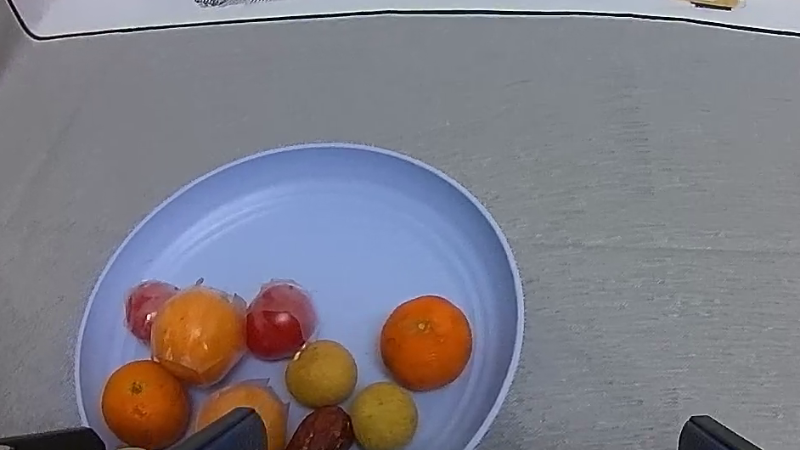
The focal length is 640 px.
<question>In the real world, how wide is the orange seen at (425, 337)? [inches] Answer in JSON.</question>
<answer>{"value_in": 1.5}</answer>
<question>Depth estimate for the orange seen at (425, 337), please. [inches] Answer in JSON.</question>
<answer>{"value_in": 9.4}</answer>
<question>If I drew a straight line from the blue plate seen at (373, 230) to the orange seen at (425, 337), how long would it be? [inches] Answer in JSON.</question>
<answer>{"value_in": 3.1}</answer>
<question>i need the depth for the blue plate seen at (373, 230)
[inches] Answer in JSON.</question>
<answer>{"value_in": 11.7}</answer>
